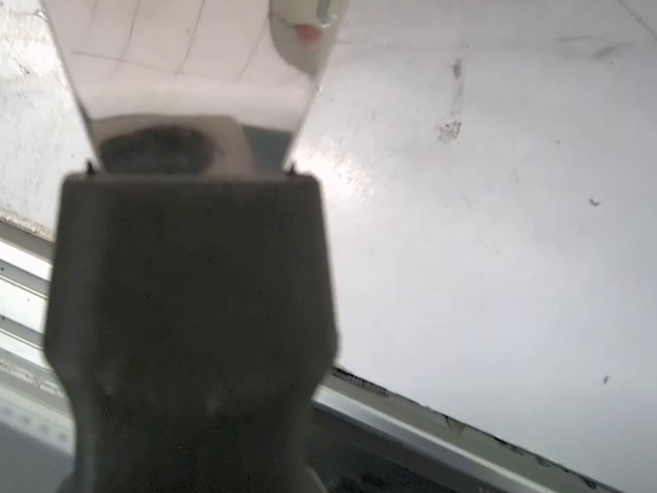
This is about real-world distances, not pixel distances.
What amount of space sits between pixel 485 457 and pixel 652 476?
5.9cm

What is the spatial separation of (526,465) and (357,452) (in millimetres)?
67

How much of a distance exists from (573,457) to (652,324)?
64 mm

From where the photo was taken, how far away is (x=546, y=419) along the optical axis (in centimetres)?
25.1

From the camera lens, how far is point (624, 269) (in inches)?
8.56

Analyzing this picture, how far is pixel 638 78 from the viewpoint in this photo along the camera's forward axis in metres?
0.187

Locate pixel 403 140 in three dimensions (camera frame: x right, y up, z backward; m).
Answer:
(0.023, 0.034, -0.196)

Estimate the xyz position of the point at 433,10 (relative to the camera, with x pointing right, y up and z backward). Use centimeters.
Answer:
(3.0, 6.8, -17.6)

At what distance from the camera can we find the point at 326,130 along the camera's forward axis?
194mm

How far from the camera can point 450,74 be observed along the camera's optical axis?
185 millimetres

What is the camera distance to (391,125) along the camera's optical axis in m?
0.193

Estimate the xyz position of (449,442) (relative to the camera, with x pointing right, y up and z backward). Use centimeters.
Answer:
(4.6, -7.4, -25.8)

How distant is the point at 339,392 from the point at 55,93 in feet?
0.536

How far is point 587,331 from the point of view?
230 mm

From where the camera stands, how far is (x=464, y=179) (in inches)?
7.95

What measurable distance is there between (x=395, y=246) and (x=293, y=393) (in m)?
0.158

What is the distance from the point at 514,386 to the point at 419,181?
3.53 inches

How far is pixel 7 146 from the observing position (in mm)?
201
